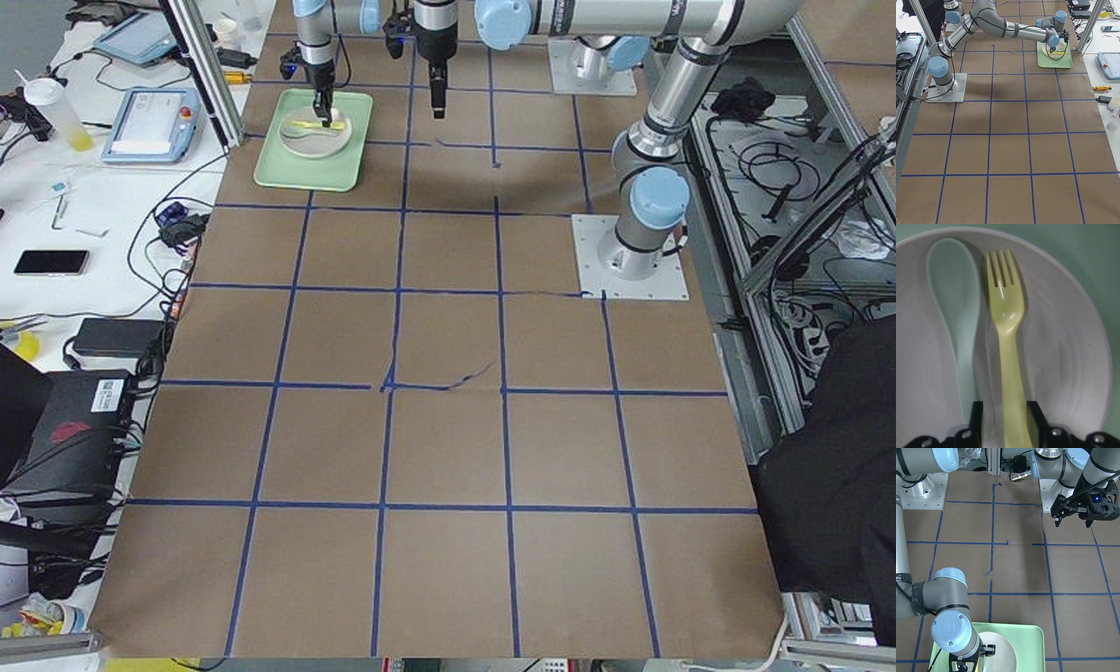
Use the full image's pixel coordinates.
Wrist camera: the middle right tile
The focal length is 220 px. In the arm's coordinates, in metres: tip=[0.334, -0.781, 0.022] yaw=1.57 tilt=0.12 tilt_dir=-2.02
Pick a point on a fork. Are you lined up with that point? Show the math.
Fork: at (1009, 364)
Spot straight below the gripper: (1004, 414)
Offset right in the image: about 0.004 m
Offset up in the image: about 0.037 m
Image right, in the arm's axes = (cos(yaw), sin(yaw)) = (cos(1.57), sin(1.57)) = (0.001, 1.000)
Image up, in the arm's axes = (-sin(yaw), cos(yaw)) = (-1.000, 0.001)
Move = offset right * image right + offset up * image up = 0.004 * (0.001, 1.000) + 0.037 * (-1.000, 0.001) = (-0.037, 0.004) m
Goal = tip + move = (0.334, -0.781) + (-0.037, 0.004) = (0.297, -0.777) m
Length of the move = sqrt((-0.037)^2 + 0.004^2) = 0.037 m
Lined up (within 0.02 m)? 0.037 >= 0.02, so no
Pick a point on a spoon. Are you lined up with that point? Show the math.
Spoon: at (953, 294)
Spot straight below the gripper: (1004, 414)
Offset right in the image: about -0.036 m
Offset up in the image: about 0.090 m
Image right, in the arm's axes = (cos(yaw), sin(yaw)) = (cos(1.57), sin(1.57)) = (0.001, 1.000)
Image up, in the arm's axes = (-sin(yaw), cos(yaw)) = (-1.000, 0.001)
Move = offset right * image right + offset up * image up = -0.036 * (0.001, 1.000) + 0.090 * (-1.000, 0.001) = (-0.090, -0.036) m
Goal = tip + move = (0.334, -0.781) + (-0.090, -0.036) = (0.244, -0.817) m
Length of the move = sqrt((-0.090)^2 + (-0.036)^2) = 0.097 m
Lined up (within 0.02 m)? 0.097 >= 0.02, so no
